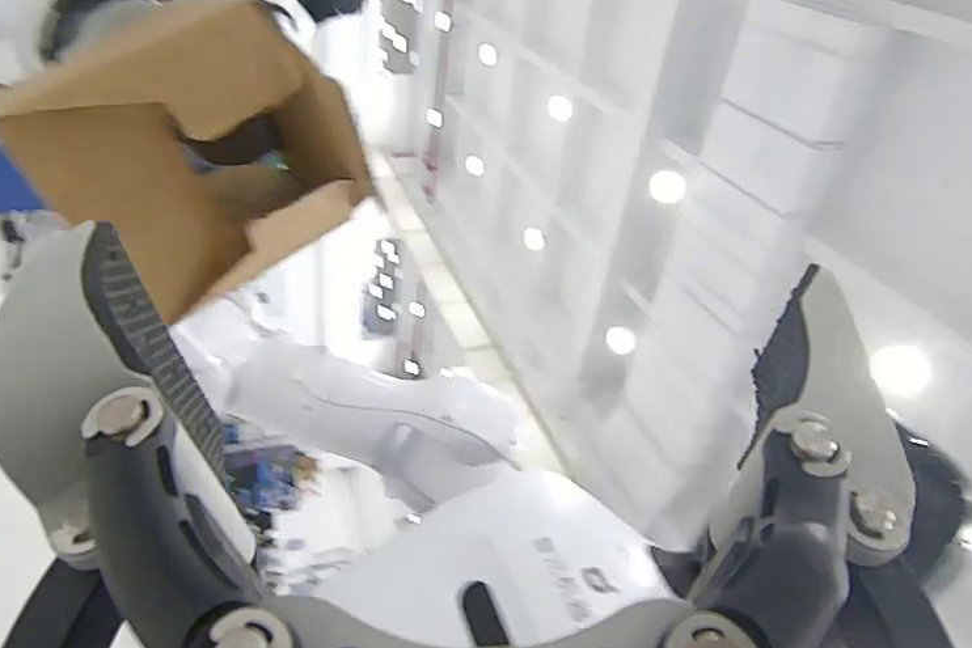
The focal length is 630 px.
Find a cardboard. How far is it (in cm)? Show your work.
Location: (93, 131)
Edge pixels: (60, 213), (321, 72)
Apparent size = sqrt((321 - 60)^2 + (213 - 72)^2) = 297 px
Real size: about 8.6 cm
Depth = focal length * real size / apparent size = 630 * 8.6 / 297 = 18.2 cm
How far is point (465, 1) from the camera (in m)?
7.690
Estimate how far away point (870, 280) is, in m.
3.829
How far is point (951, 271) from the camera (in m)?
3.498
